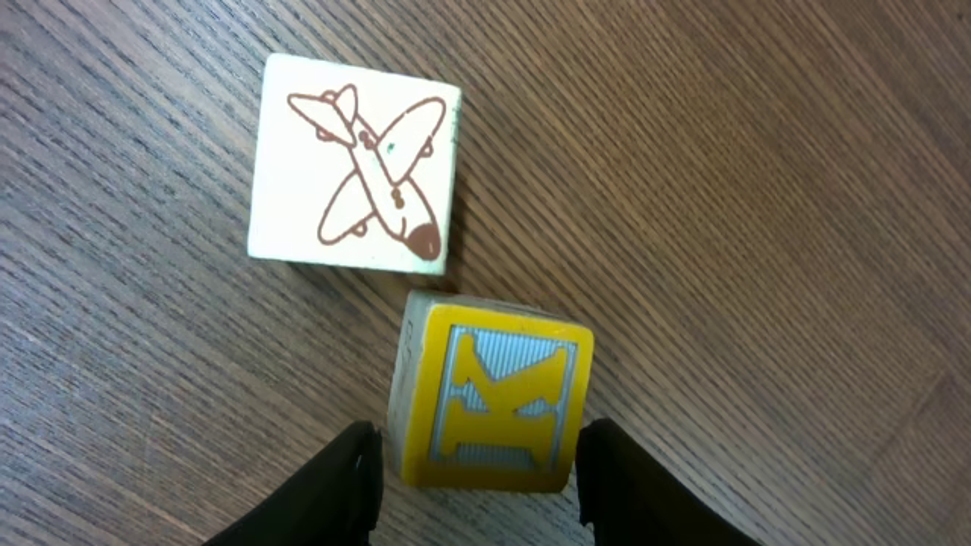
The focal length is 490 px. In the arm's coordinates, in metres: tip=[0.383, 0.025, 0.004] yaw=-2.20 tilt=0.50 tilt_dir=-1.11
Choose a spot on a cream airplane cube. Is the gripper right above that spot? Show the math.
Cream airplane cube: pixel (358, 123)
Spot straight below the gripper: (481, 448)
Gap right in the picture ≈ -0.024 m
Gap up in the picture ≈ 0.057 m
Picture right, in the arm's axes = (cos(yaw), sin(yaw)) = (cos(-2.20), sin(-2.20)) = (-0.589, -0.808)
Picture up, in the arm's axes = (-sin(yaw), cos(yaw)) = (0.808, -0.589)
Move = gap right · picture right + gap up · picture up = -0.024 · (-0.589, -0.808) + 0.057 · (0.808, -0.589) = (0.060, -0.014) m
Goal = tip + move = (0.383, 0.025) + (0.060, -0.014) = (0.443, 0.011) m
Distance to move = √(0.060² + (-0.014)²) = 0.062 m
Lined up (within 0.02 m)? 0.062 ≥ 0.02, so no
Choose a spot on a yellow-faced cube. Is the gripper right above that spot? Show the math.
Yellow-faced cube: pixel (493, 358)
Spot straight below the gripper: (481, 448)
Gap right in the picture ≈ -0.003 m
Gap up in the picture ≈ 0.020 m
Picture right, in the arm's axes = (cos(yaw), sin(yaw)) = (cos(-2.20), sin(-2.20)) = (-0.589, -0.808)
Picture up, in the arm's axes = (-sin(yaw), cos(yaw)) = (0.808, -0.589)
Move = gap right · picture right + gap up · picture up = -0.003 · (-0.589, -0.808) + 0.020 · (0.808, -0.589) = (0.018, -0.009) m
Goal = tip + move = (0.383, 0.025) + (0.018, -0.009) = (0.401, 0.016) m
Distance to move = √(0.018² + (-0.009)²) = 0.02012 m
Lined up (within 0.02 m)? 0.02012 ≥ 0.02, so no
